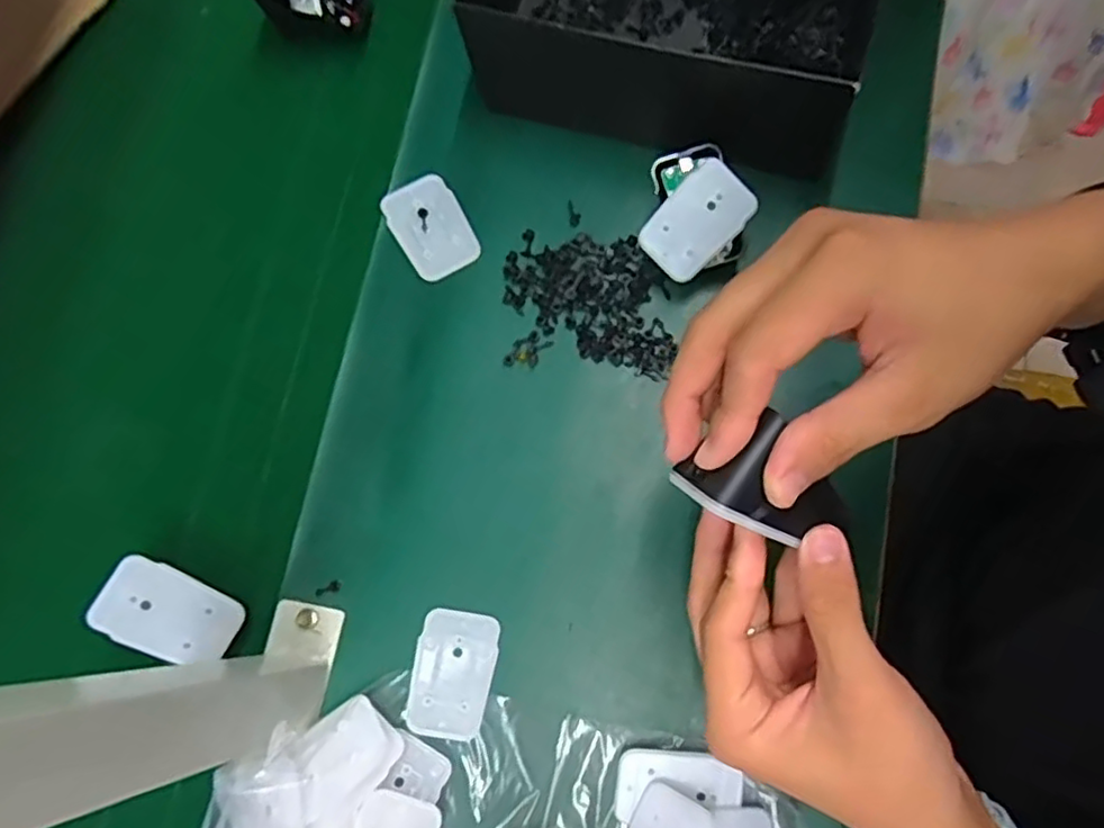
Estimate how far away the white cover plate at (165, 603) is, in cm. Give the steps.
Endpoints: (102, 586), (226, 651)
Real size ≈ 7.6 cm
Size in the image = √((226 − 102)² + (651 − 586)²) = 140 px
Focal length ≈ 710 px
Depth = focal length × real size / size in the image = 710 × 7.6 / 140 = 38.5 cm
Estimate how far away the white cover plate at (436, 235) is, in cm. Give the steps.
Endpoints: (407, 184), (456, 272)
Real size ≈ 6.4 cm
Size in the image = √((456 − 407)² + (272 − 184)²) = 101 px
Depth = focal length × real size / size in the image = 710 × 6.4 / 101 = 45.0 cm
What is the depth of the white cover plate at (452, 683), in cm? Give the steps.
Endpoints: (464, 610), (437, 738)
Real size ≈ 7.4 cm
Size in the image = √((464 − 437)² + (738 − 610)²) = 131 px
Depth = focal length × real size / size in the image = 710 × 7.4 / 131 = 40.1 cm
